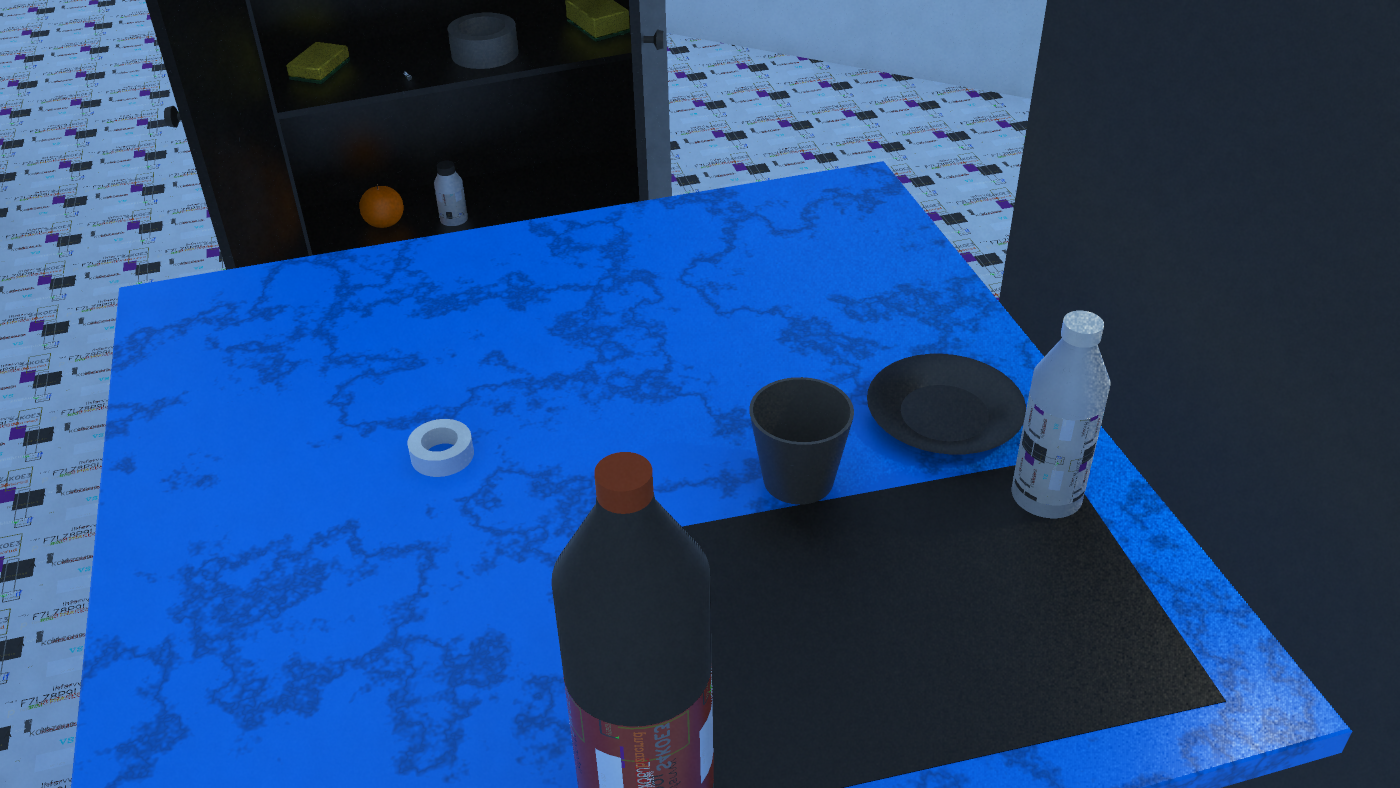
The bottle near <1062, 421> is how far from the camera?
100.4 cm
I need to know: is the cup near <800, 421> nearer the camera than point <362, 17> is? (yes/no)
yes
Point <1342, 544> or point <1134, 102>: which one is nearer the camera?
point <1342, 544>
